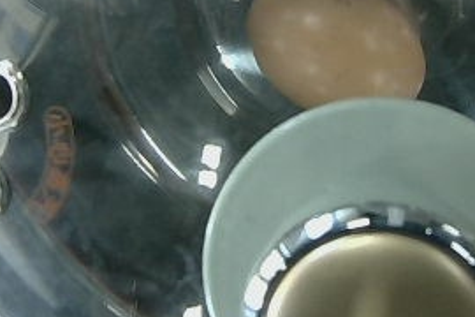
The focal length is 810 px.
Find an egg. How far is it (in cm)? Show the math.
Location: (331, 37)
Edges: (251, 44), (418, 29)
Apparent size = √((418 − 251)² + (44 − 29)²) = 168 px
Actual size ≈ 5.8 cm
Distance from the camera = focal length × actual size / apparent size = 810 × 5.8 / 168 = 28.0 cm
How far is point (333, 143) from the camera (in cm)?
15.8
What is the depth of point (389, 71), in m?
0.26
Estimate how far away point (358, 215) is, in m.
0.14
